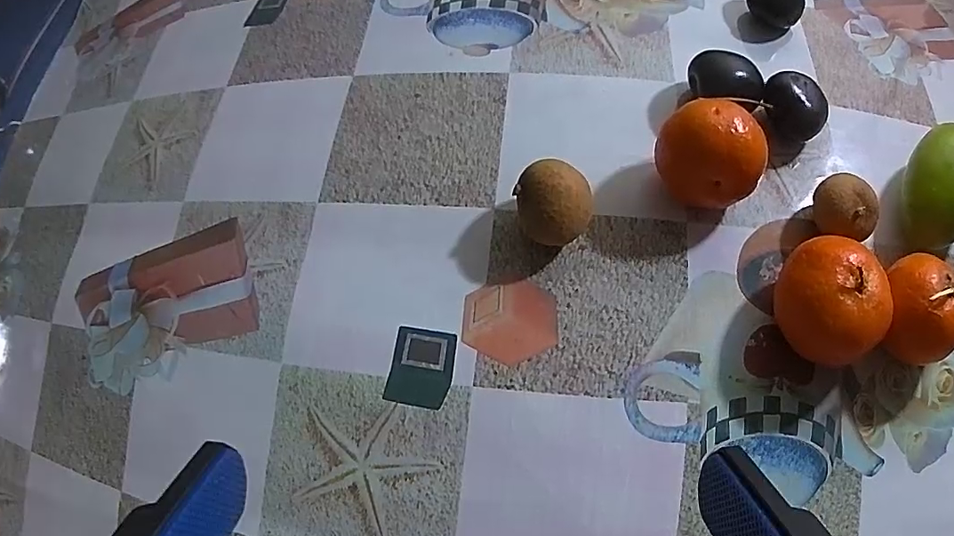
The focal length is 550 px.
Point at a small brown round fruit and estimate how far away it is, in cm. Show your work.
Position in the image: (554, 196)
Edge pixels: (547, 158), (561, 245)
Span in pixels = √((561 - 547)² + (245 - 158)²) = 88 px
Real span ≈ 2.7 cm
Distance = focal length · real span / span in pixels = 550 · 2.7 / 88 = 16.9 cm
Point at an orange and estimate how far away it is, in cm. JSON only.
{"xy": [830, 292], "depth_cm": 13.0}
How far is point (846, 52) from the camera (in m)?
0.19
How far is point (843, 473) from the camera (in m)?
0.14
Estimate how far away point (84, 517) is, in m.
0.17
